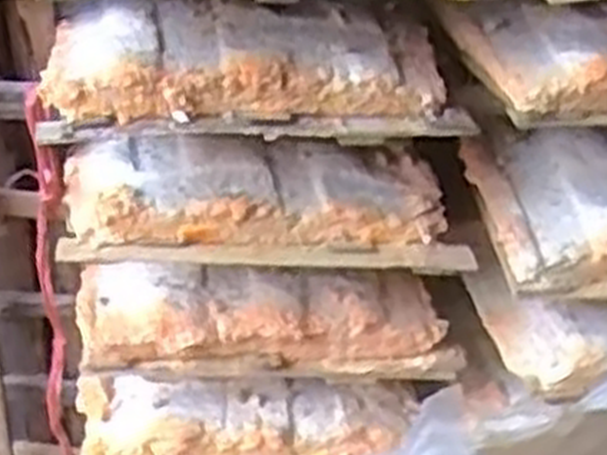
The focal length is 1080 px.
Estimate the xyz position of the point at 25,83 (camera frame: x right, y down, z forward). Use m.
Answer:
(-0.166, -0.086, 0.628)

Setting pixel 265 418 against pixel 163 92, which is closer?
pixel 163 92

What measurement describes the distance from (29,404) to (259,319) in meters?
0.25

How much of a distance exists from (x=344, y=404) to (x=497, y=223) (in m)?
0.15

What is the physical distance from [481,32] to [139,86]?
0.20 metres

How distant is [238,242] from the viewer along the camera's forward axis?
61.4 cm

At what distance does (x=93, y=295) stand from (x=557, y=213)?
280 mm

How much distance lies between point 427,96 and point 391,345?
0.17 metres

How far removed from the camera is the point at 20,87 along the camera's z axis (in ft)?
2.07

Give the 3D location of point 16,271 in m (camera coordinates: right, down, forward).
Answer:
(-0.195, 0.030, 0.718)

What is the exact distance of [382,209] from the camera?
631 mm

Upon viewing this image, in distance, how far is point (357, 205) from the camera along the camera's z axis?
62.4 centimetres

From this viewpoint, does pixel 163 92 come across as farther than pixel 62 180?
No

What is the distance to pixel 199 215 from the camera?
0.60 m

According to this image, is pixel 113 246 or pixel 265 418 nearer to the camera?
pixel 113 246

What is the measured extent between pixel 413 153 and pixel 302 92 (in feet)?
0.46

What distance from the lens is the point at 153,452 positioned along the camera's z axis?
0.67m

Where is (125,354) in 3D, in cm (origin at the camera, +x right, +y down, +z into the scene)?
(-10.7, 7.6, 64.7)

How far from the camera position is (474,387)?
70.5cm

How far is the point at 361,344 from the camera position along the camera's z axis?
0.67 meters

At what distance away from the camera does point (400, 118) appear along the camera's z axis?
587 millimetres
